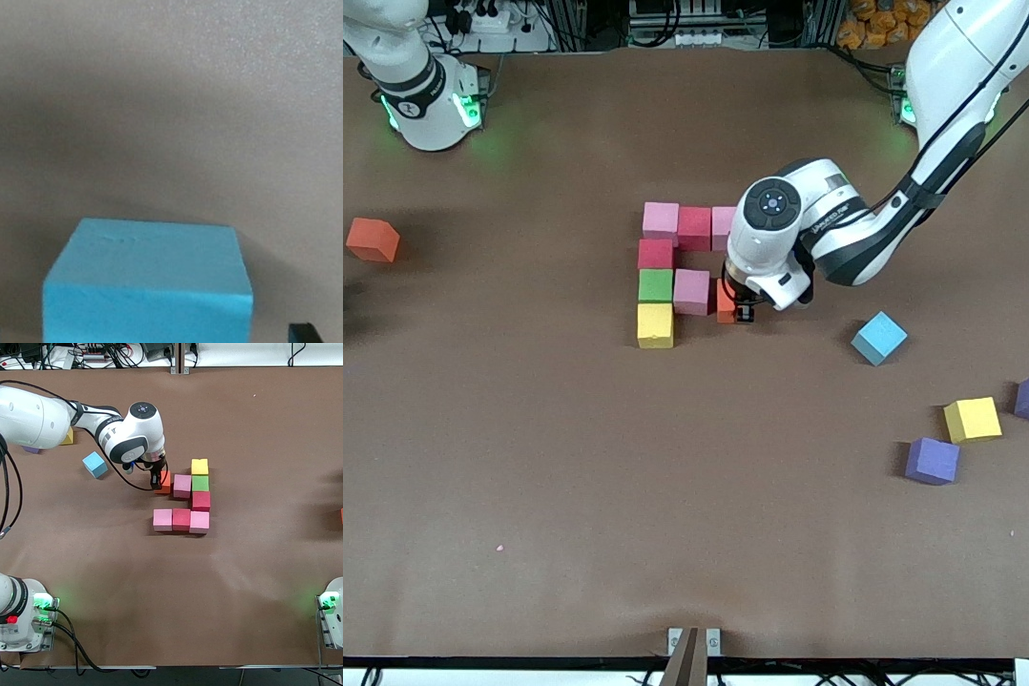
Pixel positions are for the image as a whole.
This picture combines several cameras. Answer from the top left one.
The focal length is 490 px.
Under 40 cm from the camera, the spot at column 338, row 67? yes
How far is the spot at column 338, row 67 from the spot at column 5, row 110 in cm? 12.5 cm
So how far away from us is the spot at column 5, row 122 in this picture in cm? 18.5 cm
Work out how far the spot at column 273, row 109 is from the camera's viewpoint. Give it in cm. 18.2 cm
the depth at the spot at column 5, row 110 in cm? 18.4 cm
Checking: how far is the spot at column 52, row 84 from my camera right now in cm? 18.1 cm
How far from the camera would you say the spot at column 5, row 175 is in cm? 19.0 cm
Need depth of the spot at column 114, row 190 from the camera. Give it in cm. 19.1 cm
